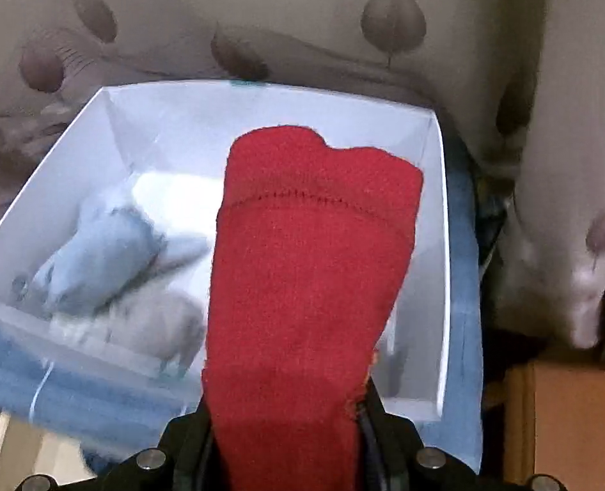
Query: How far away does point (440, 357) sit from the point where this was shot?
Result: 17.4 centimeters or so.
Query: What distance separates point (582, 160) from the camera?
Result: Its depth is about 21.1 centimeters.
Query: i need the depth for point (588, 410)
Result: Looks like 22.7 centimeters.
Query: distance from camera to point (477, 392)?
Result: 26.7 centimeters.
